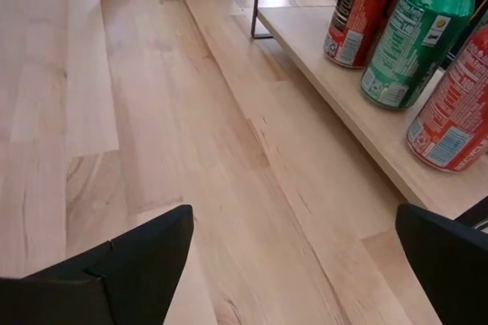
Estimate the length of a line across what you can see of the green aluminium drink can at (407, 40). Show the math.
Real size ~ 6.0 cm
Edge pixels: (387, 27), (440, 62)
Size in the image = sqrt((440 - 387)**2 + (62 - 27)**2) = 64 px
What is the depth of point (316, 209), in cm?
27.7
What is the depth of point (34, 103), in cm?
30.8
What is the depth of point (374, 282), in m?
0.240
